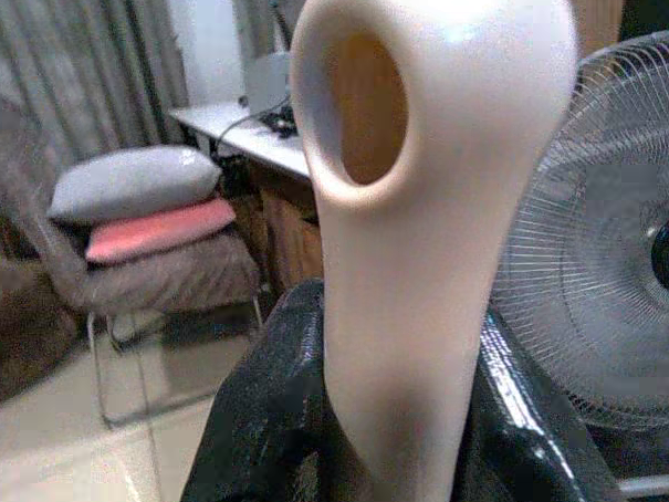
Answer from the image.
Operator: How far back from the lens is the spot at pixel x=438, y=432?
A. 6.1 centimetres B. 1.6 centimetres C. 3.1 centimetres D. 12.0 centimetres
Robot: A. 6.1 centimetres
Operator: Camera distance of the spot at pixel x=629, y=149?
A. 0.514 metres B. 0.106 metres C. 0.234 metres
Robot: A. 0.514 metres
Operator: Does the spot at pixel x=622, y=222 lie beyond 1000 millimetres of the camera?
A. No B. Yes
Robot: A. No
